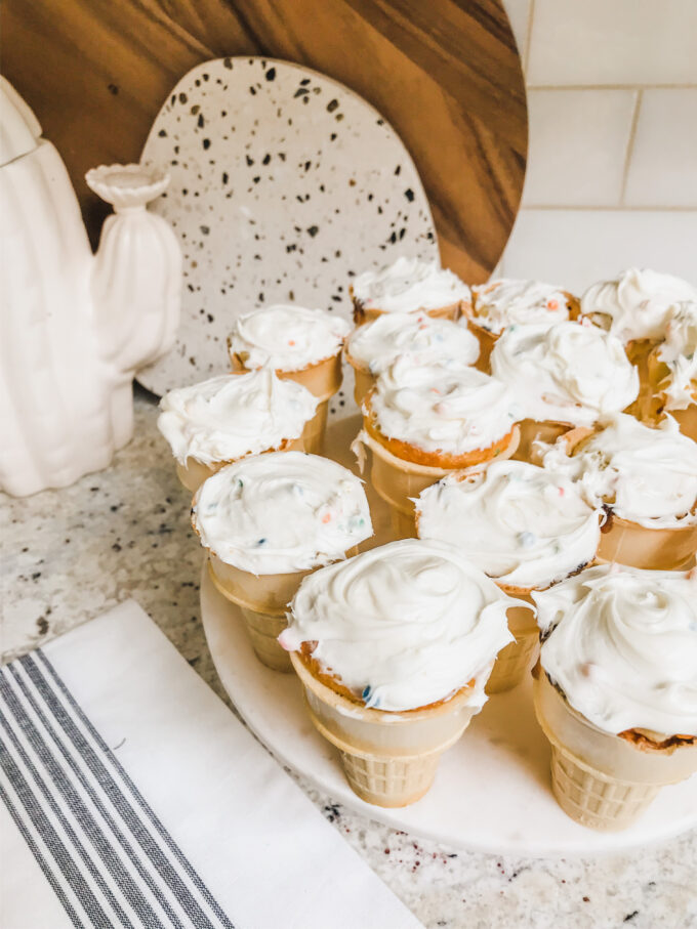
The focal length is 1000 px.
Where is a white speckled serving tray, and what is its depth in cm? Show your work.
Pixel: (276, 199)
Edge pixels: (162, 392), (337, 85)
Size in pixels = √((337 - 162)² + (392 - 85)²) = 353 px
True size ≈ 21.3 cm
Distance = focal length × true size / size in pixels = 1000 × 21.3 / 353 = 60.3 cm
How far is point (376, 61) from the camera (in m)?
0.55
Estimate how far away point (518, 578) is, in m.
0.39
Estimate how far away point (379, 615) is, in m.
0.36
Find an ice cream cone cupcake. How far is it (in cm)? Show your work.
Pixel: (395, 660)
Edge pixels: (370, 801), (415, 539)
Size in pixels = √((415 - 370)² + (801 - 539)²) = 266 px
True size ≈ 9.7 cm
Distance = focal length × true size / size in pixels = 1000 × 9.7 / 266 = 36.5 cm
